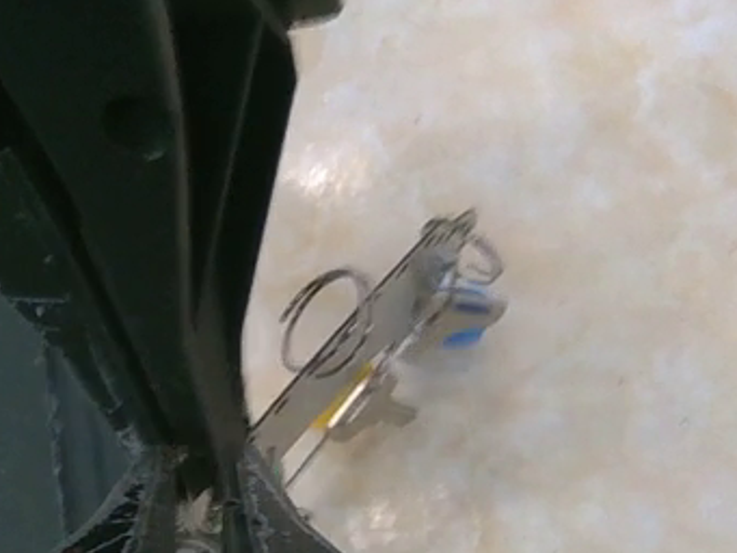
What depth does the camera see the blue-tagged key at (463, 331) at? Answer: approx. 31.5 centimetres
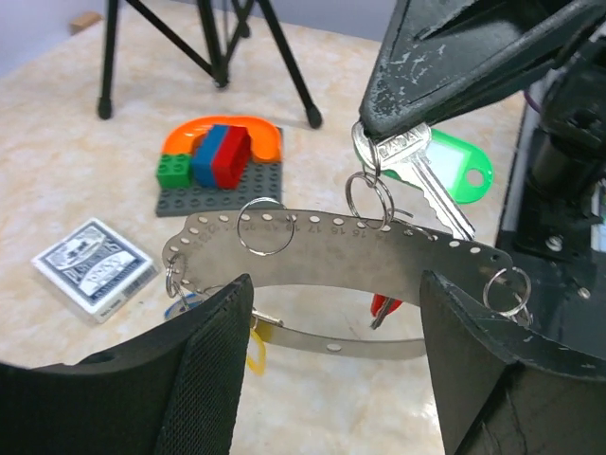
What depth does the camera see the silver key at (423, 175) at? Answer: approx. 12.9 centimetres
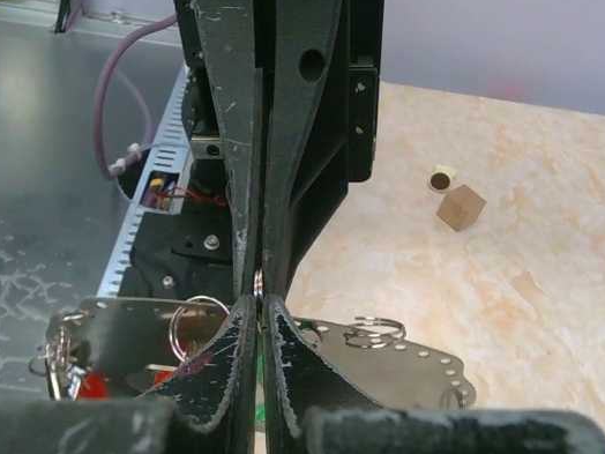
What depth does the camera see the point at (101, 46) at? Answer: approx. 63.0 centimetres
